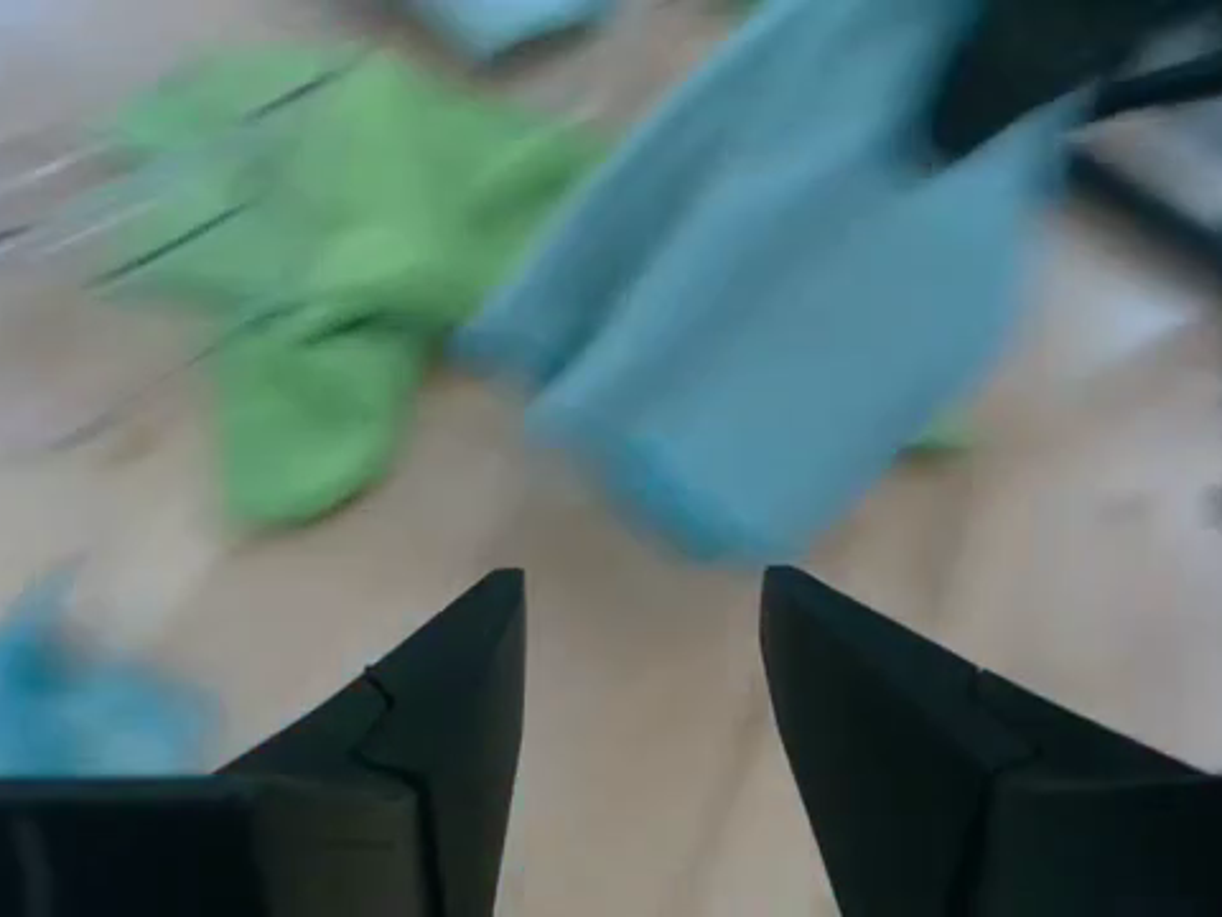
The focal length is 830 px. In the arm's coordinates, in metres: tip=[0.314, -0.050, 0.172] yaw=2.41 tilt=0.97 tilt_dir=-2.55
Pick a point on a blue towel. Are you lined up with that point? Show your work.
Blue towel: at (42, 711)
Where the gripper would land if it went straight down: (406, 827)
Gap right in the picture: about -0.105 m
Gap up in the picture: about 0.021 m
Picture right, in the arm's axes = (cos(yaw), sin(yaw)) = (cos(2.41), sin(2.41)) = (-0.744, 0.668)
Picture up, in the arm's axes = (-sin(yaw), cos(yaw)) = (-0.668, -0.744)
Move = gap right * picture right + gap up * picture up = -0.105 * (-0.744, 0.668) + 0.021 * (-0.668, -0.744) = (0.064, -0.086) m
Target = tip + move = (0.314, -0.050) + (0.064, -0.086) = (0.378, -0.136) m
Distance to move = sqrt(0.064^2 + (-0.086)^2) = 0.107 m
Lined up (within 0.02 m)? 0.107 >= 0.02, so no
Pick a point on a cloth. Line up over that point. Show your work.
Cloth: at (421, 174)
Where the gripper would land if it went straight down: (406, 827)
Gap right in the picture: about -0.029 m
Gap up in the picture: about 0.247 m
Picture right, in the arm's axes = (cos(yaw), sin(yaw)) = (cos(2.41), sin(2.41)) = (-0.744, 0.668)
Picture up, in the arm's axes = (-sin(yaw), cos(yaw)) = (-0.668, -0.744)
Move = gap right * picture right + gap up * picture up = -0.029 * (-0.744, 0.668) + 0.247 * (-0.668, -0.744) = (-0.143, -0.203) m
Target = tip + move = (0.314, -0.050) + (-0.143, -0.203) = (0.171, -0.253) m
Distance to move = sqrt((-0.143)^2 + (-0.203)^2) = 0.248 m
Lined up before the move (within 0.02 m)? 0.248 >= 0.02, so no
